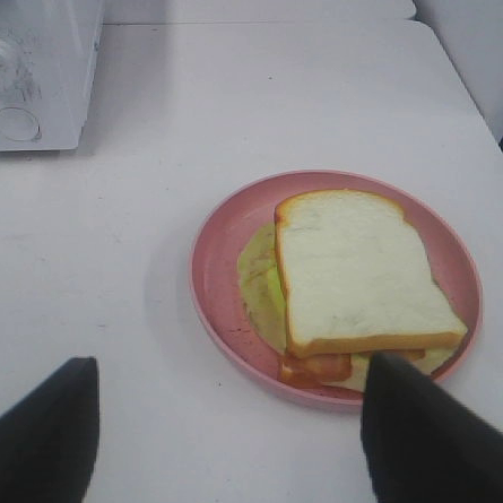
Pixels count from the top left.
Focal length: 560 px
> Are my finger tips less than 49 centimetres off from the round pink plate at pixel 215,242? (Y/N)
Y.
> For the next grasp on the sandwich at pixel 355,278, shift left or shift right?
Right.
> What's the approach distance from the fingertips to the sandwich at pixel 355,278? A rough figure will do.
Around 24 centimetres.
